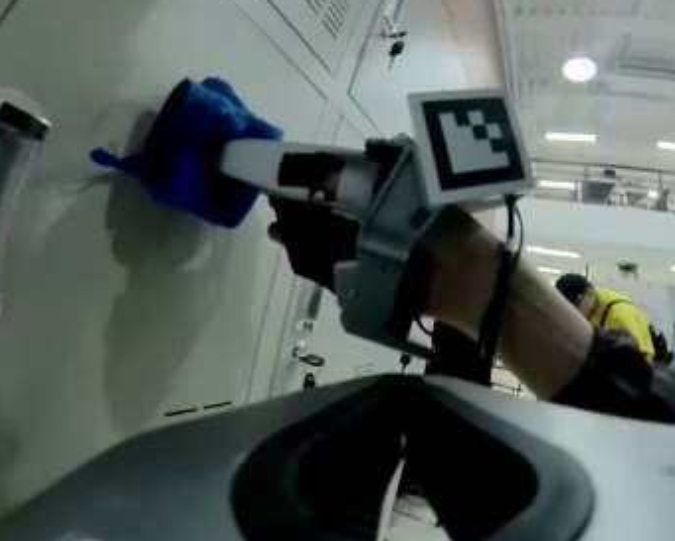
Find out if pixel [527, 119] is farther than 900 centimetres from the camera Nope.
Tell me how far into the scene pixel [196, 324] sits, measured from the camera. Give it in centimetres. 23 centimetres.
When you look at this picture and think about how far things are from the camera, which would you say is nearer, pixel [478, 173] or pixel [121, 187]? Pixel [478, 173].
